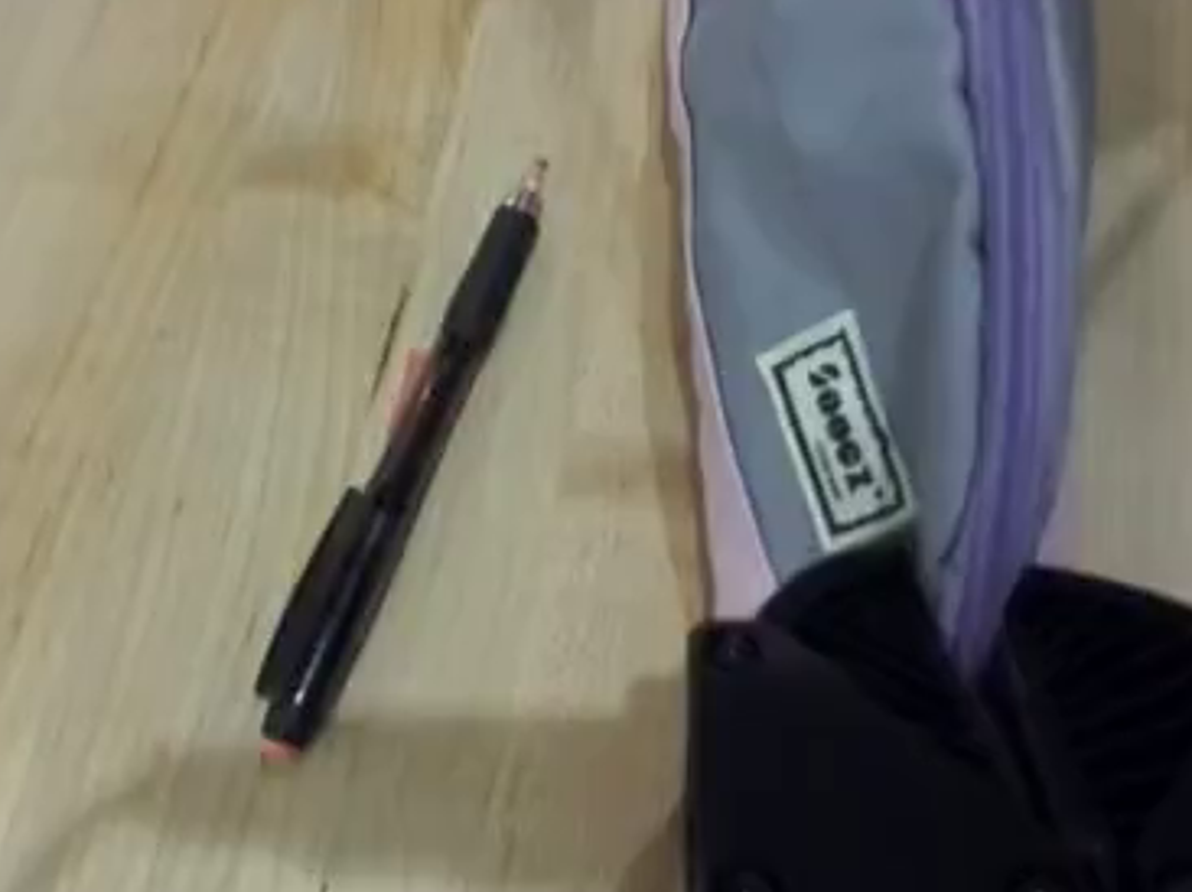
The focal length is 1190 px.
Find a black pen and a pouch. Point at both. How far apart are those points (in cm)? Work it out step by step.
Black pen: pixel (392, 483), depth ≈ 25.1 cm
Pouch: pixel (858, 265), depth ≈ 19.9 cm
Gap across the image ≈ 9.7 cm
Depth gap = 25.1 - 19.9 = 5.2 cm
Distance = sqrt(gap across the image^2 + depth gap^2) = sqrt(9.7^2 + 5.2^2) = 11.0 cm
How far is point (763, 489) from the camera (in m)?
0.210
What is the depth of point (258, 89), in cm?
28.7
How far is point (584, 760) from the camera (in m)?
0.241
